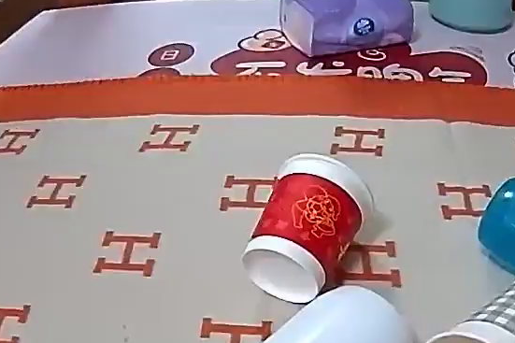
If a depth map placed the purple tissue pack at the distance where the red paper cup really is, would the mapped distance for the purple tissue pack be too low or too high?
too low

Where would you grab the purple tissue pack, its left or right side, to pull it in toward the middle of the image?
left

